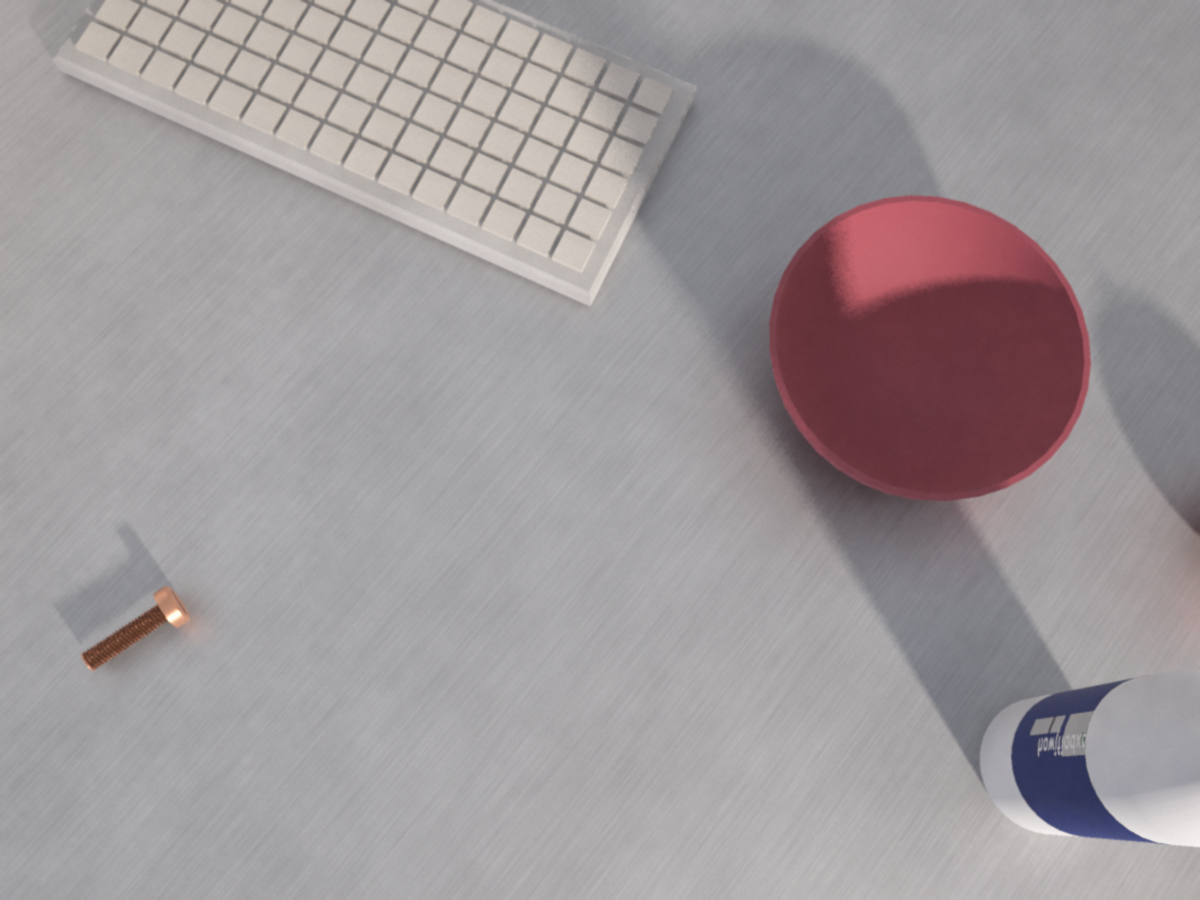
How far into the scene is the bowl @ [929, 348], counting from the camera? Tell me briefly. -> Looks like 607mm.
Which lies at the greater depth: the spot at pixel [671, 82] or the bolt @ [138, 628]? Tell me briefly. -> The more distant is the spot at pixel [671, 82].
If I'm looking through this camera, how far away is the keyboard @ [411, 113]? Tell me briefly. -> Close to 620mm.
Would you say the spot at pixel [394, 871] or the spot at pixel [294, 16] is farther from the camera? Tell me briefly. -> Farther: the spot at pixel [294, 16]
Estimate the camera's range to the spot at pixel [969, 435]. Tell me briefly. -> The spot at pixel [969, 435] sits about 592mm away.
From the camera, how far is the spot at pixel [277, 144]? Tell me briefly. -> It's about 613mm away.
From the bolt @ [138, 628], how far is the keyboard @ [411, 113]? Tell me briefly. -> Best guess: 282mm.
